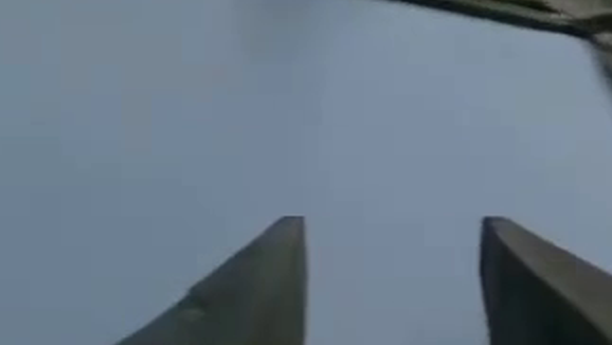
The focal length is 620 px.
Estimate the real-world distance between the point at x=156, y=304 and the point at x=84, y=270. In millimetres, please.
My estimate is 42 millimetres.

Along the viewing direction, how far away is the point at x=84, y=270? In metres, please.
Depth: 0.325 metres.

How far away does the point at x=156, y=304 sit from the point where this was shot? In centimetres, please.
31.9 centimetres, roughly.

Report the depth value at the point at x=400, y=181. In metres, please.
The camera is 0.439 metres from the point at x=400, y=181.

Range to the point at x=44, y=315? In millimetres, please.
Depth: 301 millimetres.

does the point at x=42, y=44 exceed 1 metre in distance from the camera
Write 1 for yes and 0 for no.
0

